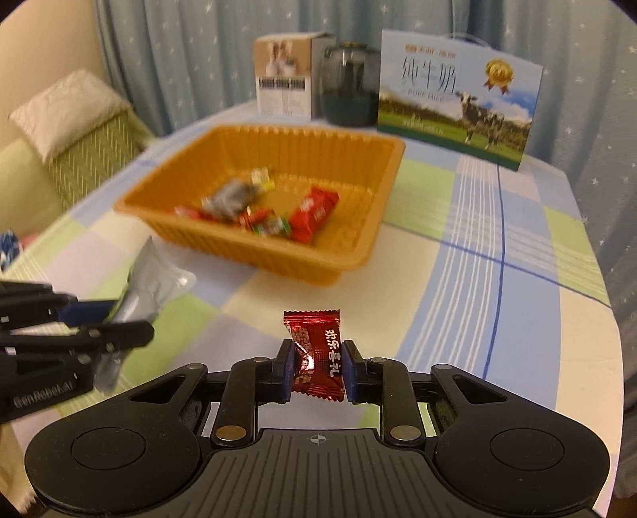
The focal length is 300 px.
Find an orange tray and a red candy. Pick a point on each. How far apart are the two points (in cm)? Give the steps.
Orange tray: pixel (374, 222), depth ≈ 21.5 cm
Red candy: pixel (316, 354), depth ≈ 14.1 cm
Difference across the image ≈ 8.8 cm
Depth difference = 21.5 - 14.1 = 7.4 cm
Straight-line distance = √(difference across the image² + depth difference²) = √(8.8² + 7.4²) = 11.5 cm
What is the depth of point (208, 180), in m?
0.37
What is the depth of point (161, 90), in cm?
97.5
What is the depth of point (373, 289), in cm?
25.6
